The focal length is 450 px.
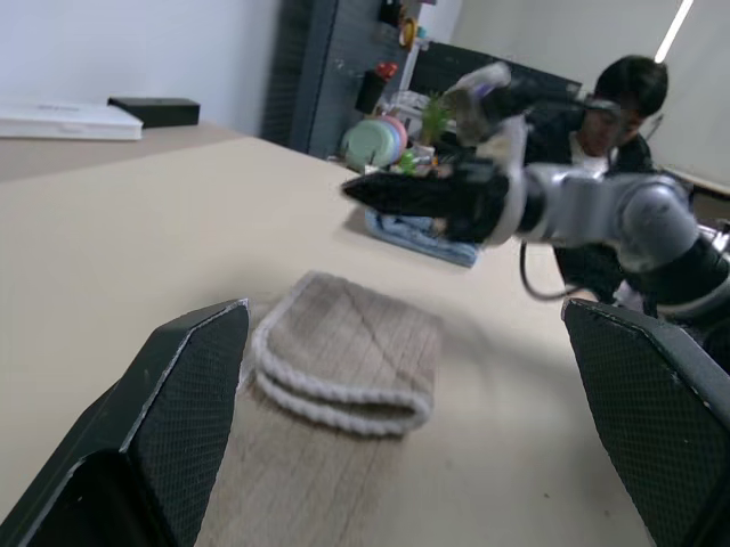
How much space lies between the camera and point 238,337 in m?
0.098

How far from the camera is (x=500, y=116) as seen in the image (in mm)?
338

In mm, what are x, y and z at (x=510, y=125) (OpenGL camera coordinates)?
(109, 110, -332)

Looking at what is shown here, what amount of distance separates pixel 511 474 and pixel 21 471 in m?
0.247

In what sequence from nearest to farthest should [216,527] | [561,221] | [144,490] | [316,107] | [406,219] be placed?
[144,490]
[216,527]
[561,221]
[406,219]
[316,107]

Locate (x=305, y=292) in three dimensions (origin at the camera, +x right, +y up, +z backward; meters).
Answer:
(-0.049, -0.015, -0.372)

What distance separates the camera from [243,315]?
0.333 ft

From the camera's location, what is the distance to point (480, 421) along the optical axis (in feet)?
0.979

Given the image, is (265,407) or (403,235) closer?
(265,407)

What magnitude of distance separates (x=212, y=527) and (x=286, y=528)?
32mm

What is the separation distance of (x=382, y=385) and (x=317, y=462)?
0.252 ft

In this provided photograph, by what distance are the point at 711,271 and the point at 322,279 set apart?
0.977 feet

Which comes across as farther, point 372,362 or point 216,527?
point 372,362

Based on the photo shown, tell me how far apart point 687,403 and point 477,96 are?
317 mm

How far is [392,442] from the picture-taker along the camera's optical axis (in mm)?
260

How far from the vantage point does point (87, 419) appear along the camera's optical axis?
0.060m

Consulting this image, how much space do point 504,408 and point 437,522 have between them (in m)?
0.119

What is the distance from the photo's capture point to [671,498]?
0.066 metres

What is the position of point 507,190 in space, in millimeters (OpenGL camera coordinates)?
(97, 56, -303)

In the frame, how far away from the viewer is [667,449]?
0.067 metres

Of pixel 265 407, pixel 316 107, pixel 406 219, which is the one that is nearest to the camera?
pixel 265 407

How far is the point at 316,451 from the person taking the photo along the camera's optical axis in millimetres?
238

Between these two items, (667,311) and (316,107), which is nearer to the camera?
(667,311)
